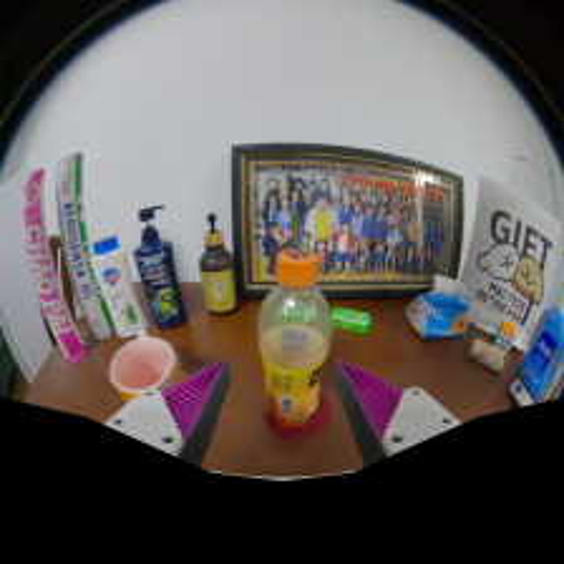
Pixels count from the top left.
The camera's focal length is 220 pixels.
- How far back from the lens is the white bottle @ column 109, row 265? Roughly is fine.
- Roughly 31 centimeters.
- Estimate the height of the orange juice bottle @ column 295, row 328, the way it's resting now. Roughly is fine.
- Roughly 22 centimeters.
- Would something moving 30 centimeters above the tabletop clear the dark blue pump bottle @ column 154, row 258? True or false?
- True.
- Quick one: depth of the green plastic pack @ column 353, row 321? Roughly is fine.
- Roughly 41 centimeters.
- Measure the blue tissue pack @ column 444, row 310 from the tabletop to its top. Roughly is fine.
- Roughly 11 centimeters.
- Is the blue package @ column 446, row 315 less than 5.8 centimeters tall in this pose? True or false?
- False.
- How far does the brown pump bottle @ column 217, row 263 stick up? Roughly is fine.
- Roughly 17 centimeters.
